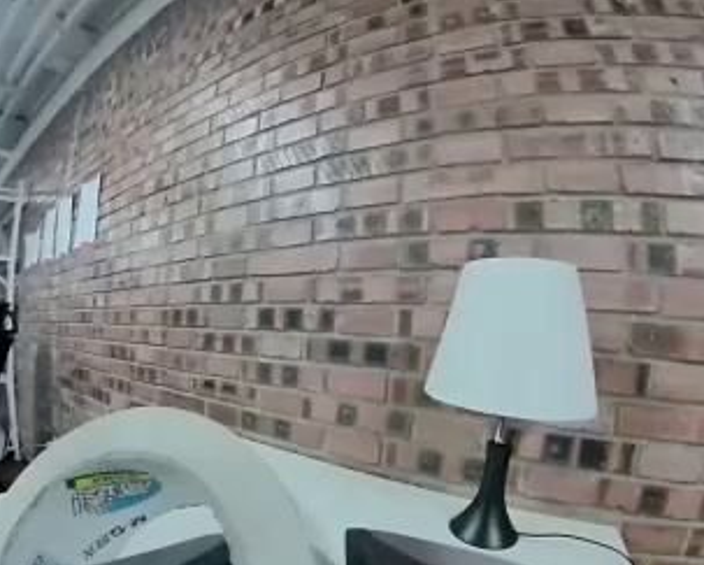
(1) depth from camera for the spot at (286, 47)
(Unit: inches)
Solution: 33.1
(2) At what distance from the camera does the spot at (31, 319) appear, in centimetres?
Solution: 152.3
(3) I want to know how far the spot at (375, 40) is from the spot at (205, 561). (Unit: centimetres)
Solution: 89.7
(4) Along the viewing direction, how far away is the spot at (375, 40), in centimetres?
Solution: 72.6
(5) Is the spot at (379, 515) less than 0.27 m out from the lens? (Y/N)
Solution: N
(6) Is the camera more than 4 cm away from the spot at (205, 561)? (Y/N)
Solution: Y
